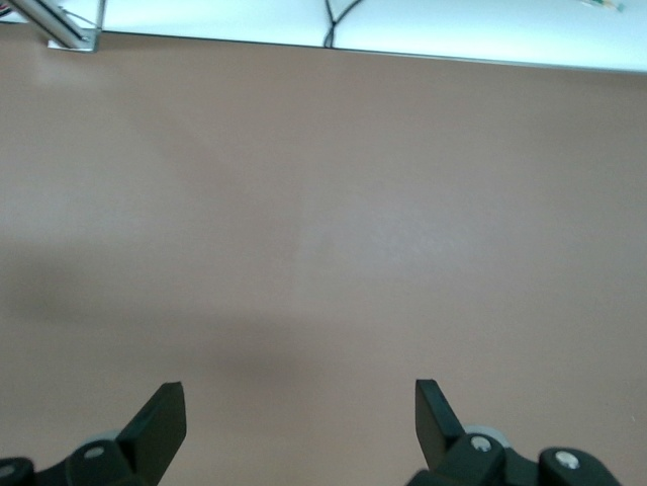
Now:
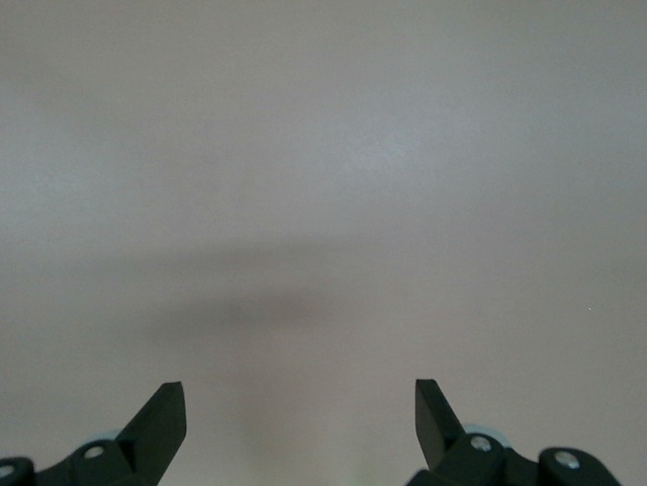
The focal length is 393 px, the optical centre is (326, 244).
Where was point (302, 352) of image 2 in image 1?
[347, 414]
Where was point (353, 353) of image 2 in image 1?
[396, 423]
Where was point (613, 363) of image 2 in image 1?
out of view
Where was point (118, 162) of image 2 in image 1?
[215, 211]
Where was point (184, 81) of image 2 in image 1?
[286, 154]
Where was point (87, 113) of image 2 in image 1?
[198, 167]
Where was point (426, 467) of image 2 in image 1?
on the gripper
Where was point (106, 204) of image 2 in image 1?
[196, 245]
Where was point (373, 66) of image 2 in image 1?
[449, 166]
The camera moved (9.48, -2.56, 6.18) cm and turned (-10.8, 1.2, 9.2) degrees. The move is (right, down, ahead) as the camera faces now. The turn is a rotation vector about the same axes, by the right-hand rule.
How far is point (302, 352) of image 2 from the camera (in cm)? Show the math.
In image 1: (347, 414)
Lens distortion: small
Without the rotation = (347, 414) rotated by (10.8, -1.2, -9.2) degrees = (357, 327)
Shift in x = 357 - 302 = 55 px
Pixels from centre = 357 - 326 = 31 px
Depth = (focal length * move right - pixels from centre * move ahead) / shift = (393 * 9.48 - 31 * 6.18) / 55 = (3725.64 - 191.58) / 55 = 3534.06 / 55 = 64.3 cm
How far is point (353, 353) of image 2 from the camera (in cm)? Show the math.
In image 1: (396, 423)
Lens distortion: small
Without the rotation = (396, 423) rotated by (10.8, -1.2, -9.2) degrees = (404, 328)
Shift in x = 404 - 353 = 51 px
Pixels from centre = 404 - 326 = 78 px
Depth = (focal length * move right - pixels from centre * move ahead) / shift = (393 * 9.48 - 78 * 6.18) / 51 = (3725.64 - 482.04) / 51 = 3243.6 / 51 = 63.6 cm
